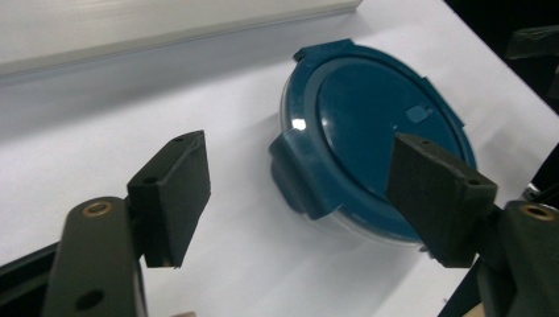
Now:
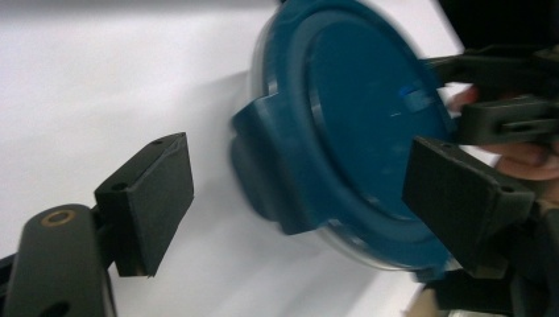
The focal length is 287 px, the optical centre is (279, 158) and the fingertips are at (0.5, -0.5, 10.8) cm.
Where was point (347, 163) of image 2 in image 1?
[353, 168]
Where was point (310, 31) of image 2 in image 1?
[321, 75]
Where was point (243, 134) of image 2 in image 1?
[277, 155]
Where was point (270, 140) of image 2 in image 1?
[295, 158]
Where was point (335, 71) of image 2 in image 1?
[343, 102]
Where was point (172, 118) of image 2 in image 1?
[230, 153]
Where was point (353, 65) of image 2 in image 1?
[359, 94]
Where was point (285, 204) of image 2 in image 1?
[309, 199]
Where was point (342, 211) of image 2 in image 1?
[351, 201]
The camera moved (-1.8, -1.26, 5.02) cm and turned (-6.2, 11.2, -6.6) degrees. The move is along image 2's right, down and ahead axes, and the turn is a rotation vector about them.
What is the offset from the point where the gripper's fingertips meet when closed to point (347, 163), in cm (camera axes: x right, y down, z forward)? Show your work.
Same point in image 1: (353, 168)
Lens distortion: small
Corrected for the turn = (353, 168) rotated by (6.2, -11.2, 6.6) degrees = (296, 142)
Shift in x = 296 - 347 = -51 px
Pixels from centre = 296 - 279 = 17 px
Depth = (focal length * move right - pixels from centre * move ahead) / shift = (287 * (-1.8) - 17 * 5.02) / (-51) = (-516.6 - 85.34) / (-51) = -601.94 / (-51) = 11.8 cm
Right of the camera = (x - centre x) * depth / focal length = (347 - 279) * 11.8 / 287 = 2.8 cm
Down from the camera = (y - centre y) * depth / focal length = (163 - 158) * 11.8 / 287 = 0.2 cm
Offset = (right, down, depth) - fingertips = (2.8, 0.2, 11.8) - (0.5, -0.5, 10.8) = (2.3, 0.7, 1.0) cm
Between the fingers? maybe
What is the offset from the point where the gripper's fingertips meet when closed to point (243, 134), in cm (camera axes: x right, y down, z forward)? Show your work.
Same point in image 1: (277, 155)
Lens distortion: small
Corrected for the turn = (277, 155) rotated by (6.2, -11.2, 6.6) degrees = (222, 120)
Shift in x = 222 - 243 = -21 px
Pixels from centre = 222 - 279 = -57 px
Depth = (focal length * move right - pixels from centre * move ahead) / shift = (287 * (-1.8) - (-57) * 5.02) / (-21) = (-516.6 - (-286.14)) / (-21) = -230.46 / (-21) = 11.0 cm
Right of the camera = (x - centre x) * depth / focal length = (243 - 279) * 11.0 / 287 = -1.4 cm
Down from the camera = (y - centre y) * depth / focal length = (134 - 158) * 11.0 / 287 = -0.9 cm
Offset = (right, down, depth) - fingertips = (-1.4, -0.9, 11.0) - (0.5, -0.5, 10.8) = (-1.9, -0.4, 0.2) cm
Between the fingers? yes
